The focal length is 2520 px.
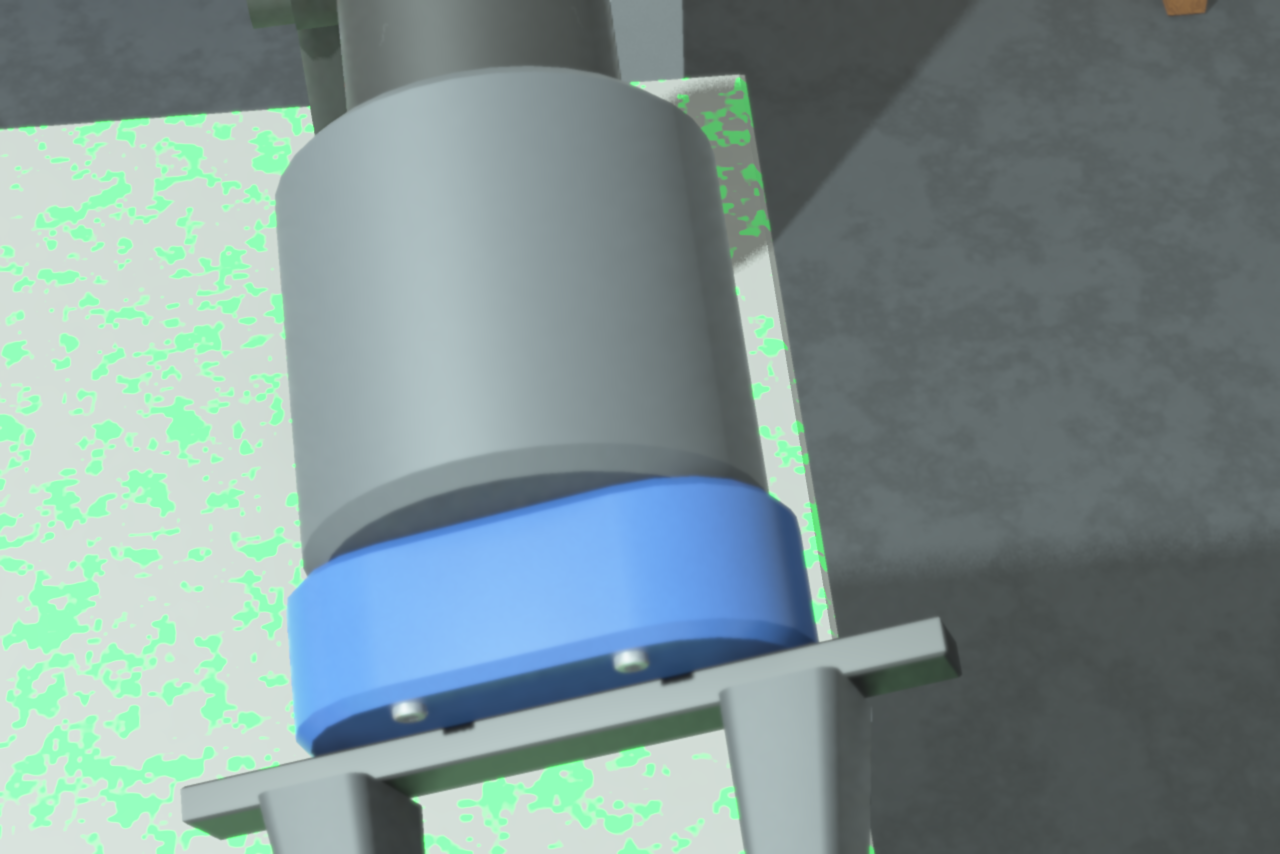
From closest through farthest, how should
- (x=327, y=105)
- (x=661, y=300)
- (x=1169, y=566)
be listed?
1. (x=661, y=300)
2. (x=327, y=105)
3. (x=1169, y=566)

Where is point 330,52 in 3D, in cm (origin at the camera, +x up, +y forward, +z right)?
(9.0, 60.9, -7.5)

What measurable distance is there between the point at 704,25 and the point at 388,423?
1785 millimetres

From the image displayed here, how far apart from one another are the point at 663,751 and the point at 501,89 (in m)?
0.293

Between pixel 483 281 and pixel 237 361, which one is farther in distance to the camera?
pixel 237 361

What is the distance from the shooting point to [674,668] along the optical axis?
0.364 m

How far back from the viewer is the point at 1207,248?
191.7 centimetres

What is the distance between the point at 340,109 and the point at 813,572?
6.95 inches

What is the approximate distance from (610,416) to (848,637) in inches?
1.83

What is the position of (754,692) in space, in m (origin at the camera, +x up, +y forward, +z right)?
(-0.037, 0.354, 0.016)

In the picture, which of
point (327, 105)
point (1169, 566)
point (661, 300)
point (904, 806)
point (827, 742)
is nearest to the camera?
point (827, 742)

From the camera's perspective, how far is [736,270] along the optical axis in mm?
754

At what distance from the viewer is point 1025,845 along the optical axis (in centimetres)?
156.8

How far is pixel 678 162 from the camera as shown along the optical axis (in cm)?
38.9

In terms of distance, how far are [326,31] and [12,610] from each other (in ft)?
0.608

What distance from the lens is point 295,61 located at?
2.097 m

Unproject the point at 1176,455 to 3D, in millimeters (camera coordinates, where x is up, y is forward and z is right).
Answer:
(-20, 1779, 379)

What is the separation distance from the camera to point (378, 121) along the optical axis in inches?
15.01

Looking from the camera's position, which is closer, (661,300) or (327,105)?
(661,300)

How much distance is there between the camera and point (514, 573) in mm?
361

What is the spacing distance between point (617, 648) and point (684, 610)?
0.036ft

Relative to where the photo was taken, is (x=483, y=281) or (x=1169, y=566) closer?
(x=483, y=281)

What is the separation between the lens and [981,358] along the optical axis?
1.847m
